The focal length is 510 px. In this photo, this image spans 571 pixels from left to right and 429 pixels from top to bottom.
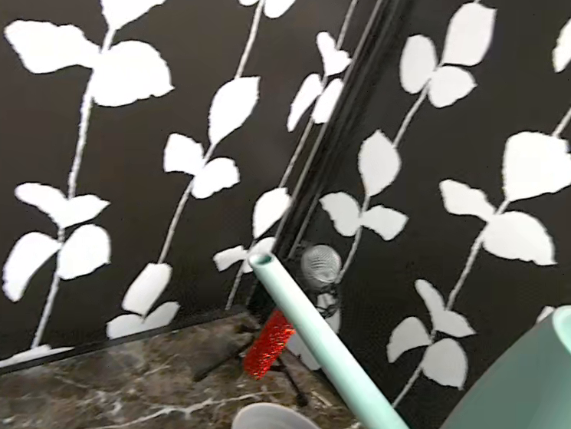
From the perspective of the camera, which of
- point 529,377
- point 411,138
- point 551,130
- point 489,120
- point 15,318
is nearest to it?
point 529,377

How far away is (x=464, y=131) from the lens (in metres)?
0.845

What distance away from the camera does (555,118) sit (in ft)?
2.520

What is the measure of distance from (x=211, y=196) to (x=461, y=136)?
1.350 feet

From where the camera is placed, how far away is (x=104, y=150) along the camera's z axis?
62.1 cm

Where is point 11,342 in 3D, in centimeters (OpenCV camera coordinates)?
(-35.6, 15.7, 65.5)

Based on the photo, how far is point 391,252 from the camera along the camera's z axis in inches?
36.12

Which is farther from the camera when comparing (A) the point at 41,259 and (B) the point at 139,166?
(B) the point at 139,166

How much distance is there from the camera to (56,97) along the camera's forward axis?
0.543 metres

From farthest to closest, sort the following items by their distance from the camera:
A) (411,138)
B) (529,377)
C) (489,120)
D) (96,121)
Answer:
(411,138), (489,120), (96,121), (529,377)

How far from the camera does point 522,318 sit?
0.791 metres

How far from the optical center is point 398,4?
35.20 inches

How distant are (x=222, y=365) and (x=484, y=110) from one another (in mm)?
564

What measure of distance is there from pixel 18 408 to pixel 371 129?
0.682 meters

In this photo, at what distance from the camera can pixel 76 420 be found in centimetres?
60.6

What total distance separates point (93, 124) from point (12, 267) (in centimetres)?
18.5

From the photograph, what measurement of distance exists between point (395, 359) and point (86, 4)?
705mm

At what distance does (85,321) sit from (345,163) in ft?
1.701

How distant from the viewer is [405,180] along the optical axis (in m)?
0.903

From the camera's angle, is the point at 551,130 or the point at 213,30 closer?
the point at 213,30

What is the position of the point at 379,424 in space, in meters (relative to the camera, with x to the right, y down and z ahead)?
(0.058, 0.122, 0.311)

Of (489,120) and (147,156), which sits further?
(489,120)

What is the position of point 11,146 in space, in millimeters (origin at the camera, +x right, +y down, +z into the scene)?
(-280, -62, 533)
